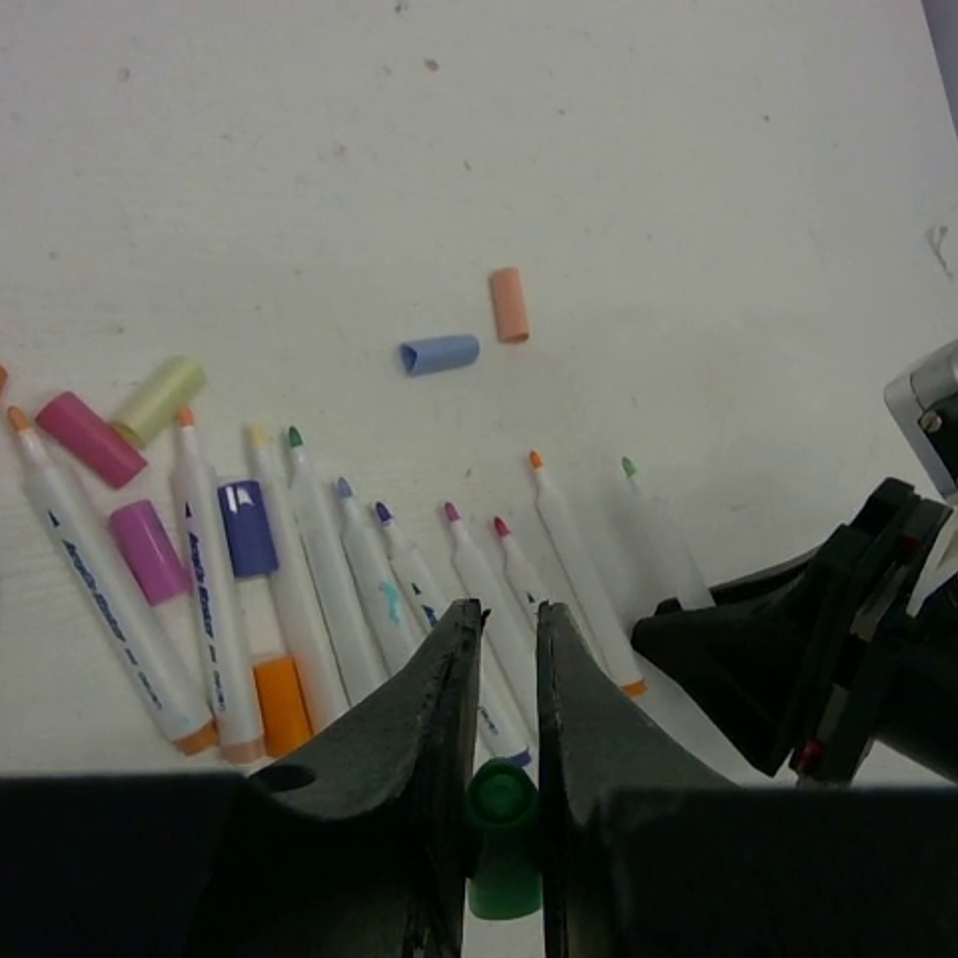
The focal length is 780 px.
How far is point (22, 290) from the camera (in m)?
0.23
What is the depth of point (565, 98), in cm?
38.5
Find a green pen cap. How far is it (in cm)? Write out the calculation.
Location: (497, 849)
Edge pixels: (500, 759), (506, 918)
Size in pixels = sqrt((506 - 500)^2 + (918 - 759)^2) = 159 px
Real size ≈ 2.3 cm
Depth = focal length * real size / size in pixels = 780 * 2.3 / 159 = 11.3 cm
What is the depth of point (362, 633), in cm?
26.2
